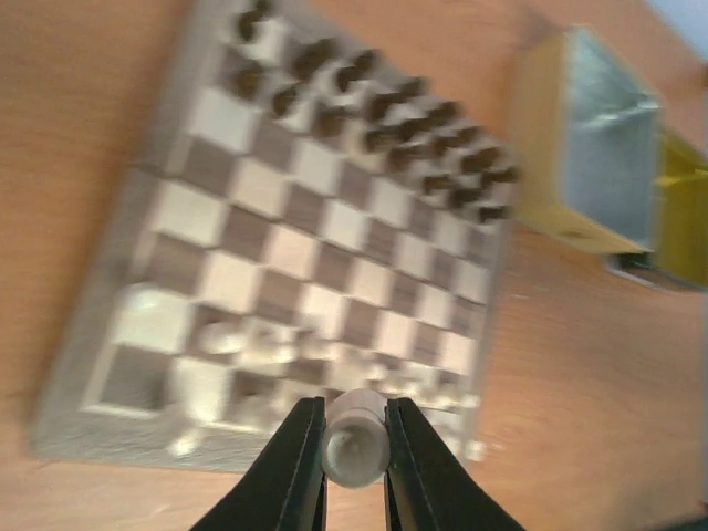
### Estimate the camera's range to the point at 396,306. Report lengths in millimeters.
305 mm

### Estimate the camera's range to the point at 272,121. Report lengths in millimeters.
261 mm

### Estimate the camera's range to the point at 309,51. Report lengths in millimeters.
251 mm

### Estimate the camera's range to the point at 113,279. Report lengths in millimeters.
211 mm

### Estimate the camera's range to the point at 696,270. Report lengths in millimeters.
564 mm

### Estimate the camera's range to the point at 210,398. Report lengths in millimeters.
235 mm

